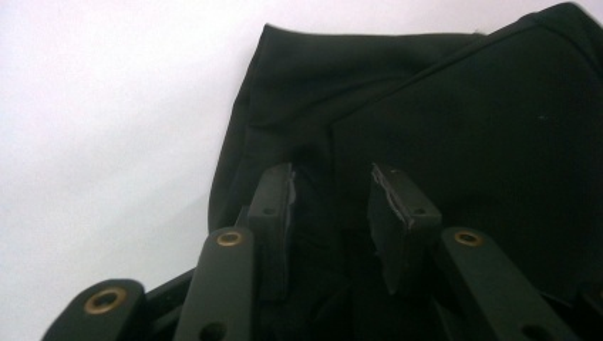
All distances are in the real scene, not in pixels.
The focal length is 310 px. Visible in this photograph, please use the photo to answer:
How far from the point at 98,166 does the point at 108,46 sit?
0.224ft

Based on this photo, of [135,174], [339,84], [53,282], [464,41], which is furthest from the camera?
[464,41]

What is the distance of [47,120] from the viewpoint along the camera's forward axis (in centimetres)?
12.6

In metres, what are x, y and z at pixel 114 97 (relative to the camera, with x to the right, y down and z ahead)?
(-0.082, -0.032, 0.134)

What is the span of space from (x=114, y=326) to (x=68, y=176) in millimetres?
92

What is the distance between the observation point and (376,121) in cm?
13.6

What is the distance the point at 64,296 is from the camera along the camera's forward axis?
0.316ft

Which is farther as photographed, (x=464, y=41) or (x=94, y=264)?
(x=464, y=41)

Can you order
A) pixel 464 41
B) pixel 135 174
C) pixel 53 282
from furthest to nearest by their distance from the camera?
1. pixel 464 41
2. pixel 135 174
3. pixel 53 282

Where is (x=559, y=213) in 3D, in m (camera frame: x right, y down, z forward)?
(0.110, 0.019, 0.130)

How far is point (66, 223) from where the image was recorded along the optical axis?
0.351 feet

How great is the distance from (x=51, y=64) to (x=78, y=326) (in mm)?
142

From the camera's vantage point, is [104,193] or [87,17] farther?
[87,17]

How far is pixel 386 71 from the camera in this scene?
152 millimetres

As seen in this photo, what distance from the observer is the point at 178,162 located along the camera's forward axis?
0.122 meters

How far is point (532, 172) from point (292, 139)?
0.367 ft

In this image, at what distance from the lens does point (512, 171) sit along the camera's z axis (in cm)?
13.8

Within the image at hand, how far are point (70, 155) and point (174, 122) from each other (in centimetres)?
4.1

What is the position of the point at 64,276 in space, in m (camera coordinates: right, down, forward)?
(-0.076, 0.035, 0.099)

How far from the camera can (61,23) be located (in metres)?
0.153

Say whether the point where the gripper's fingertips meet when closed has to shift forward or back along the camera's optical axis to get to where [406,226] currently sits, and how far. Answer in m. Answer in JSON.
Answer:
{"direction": "back", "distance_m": 0.041}

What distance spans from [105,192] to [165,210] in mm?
24

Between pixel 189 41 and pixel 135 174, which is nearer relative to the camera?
pixel 135 174

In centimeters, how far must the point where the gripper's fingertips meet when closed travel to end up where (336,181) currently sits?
0.8

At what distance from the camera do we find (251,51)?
15.4 cm

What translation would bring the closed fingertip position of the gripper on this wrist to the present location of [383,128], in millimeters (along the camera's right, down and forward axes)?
(26, -25, 23)

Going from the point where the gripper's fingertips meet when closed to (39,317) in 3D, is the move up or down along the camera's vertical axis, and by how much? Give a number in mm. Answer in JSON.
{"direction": "down", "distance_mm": 38}
